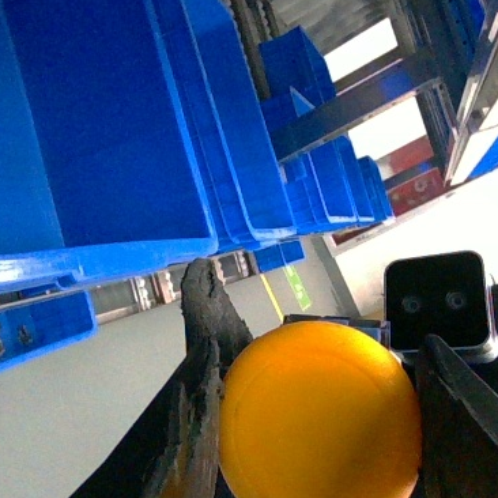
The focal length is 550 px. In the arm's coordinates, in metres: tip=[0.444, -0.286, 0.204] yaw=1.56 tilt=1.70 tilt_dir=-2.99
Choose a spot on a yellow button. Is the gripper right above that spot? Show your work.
Yellow button: at (320, 433)
Where the gripper would land: (310, 346)
Offset right in the image ≈ 0.005 m
Offset up in the image ≈ -0.017 m
Image right, in the arm's axes = (cos(yaw), sin(yaw)) = (cos(1.56), sin(1.56)) = (0.011, 1.000)
Image up, in the arm's axes = (-sin(yaw), cos(yaw)) = (-1.000, 0.011)
Move = offset right × image right + offset up × image up = 0.005 × (0.011, 1.000) + (-0.017) × (-1.000, 0.011) = (0.017, 0.005) m
Goal = tip + move = (0.444, -0.286) + (0.017, 0.005) = (0.461, -0.281) m
Length of the move = √(0.017² + 0.005²) = 0.018 m
Lined up (within 0.02 m)? 0.018 < 0.02, so yes
